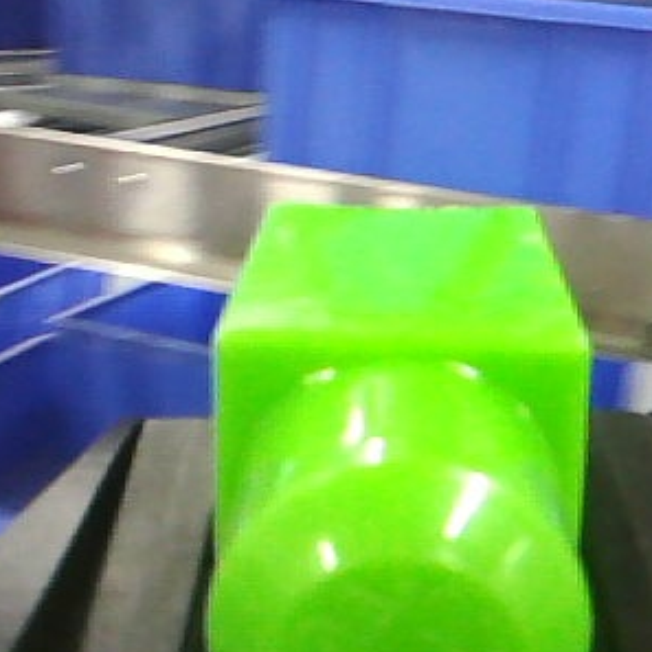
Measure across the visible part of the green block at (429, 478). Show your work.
True size ≈ 3.2 cm
Edges: (216, 478), (585, 478)
Apparent size = 585 - 216 = 369 px
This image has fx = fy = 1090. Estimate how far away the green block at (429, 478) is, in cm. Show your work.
Distance from the camera = focal length · true size / apparent size = 1090 · 3.2 / 369 = 9.5 cm
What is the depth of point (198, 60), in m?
1.450
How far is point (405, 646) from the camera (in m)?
0.083
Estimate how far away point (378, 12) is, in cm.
84.9
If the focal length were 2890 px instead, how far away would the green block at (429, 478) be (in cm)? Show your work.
Distance from the camera = focal length · true size / apparent size = 2890 · 3.2 / 369 = 25.1 cm
